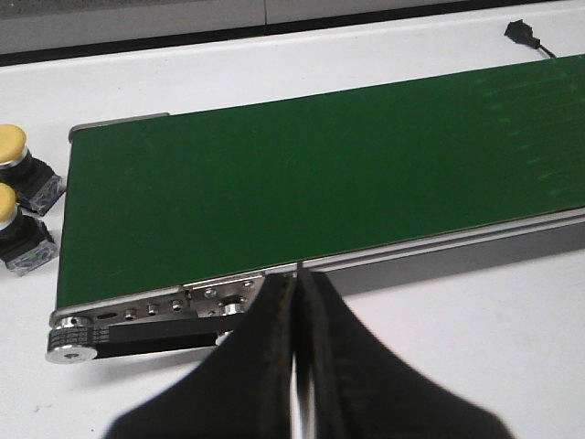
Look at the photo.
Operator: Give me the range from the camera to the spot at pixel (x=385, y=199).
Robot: 31.6 cm
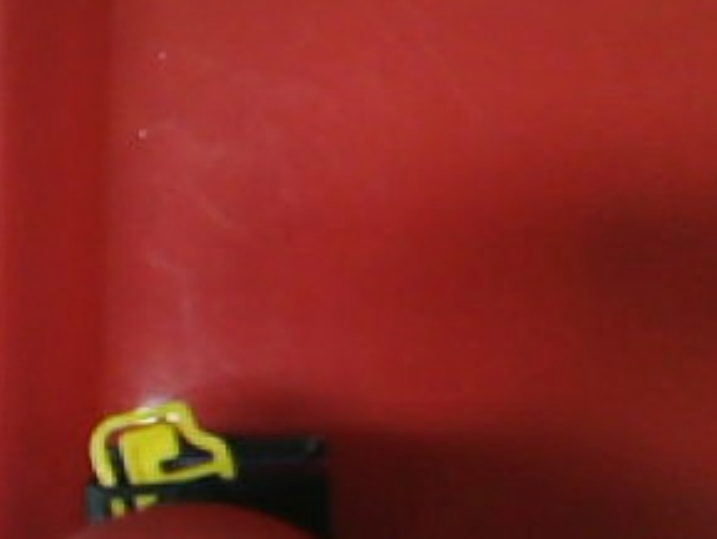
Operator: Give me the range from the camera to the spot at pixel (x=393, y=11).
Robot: 18.3 cm
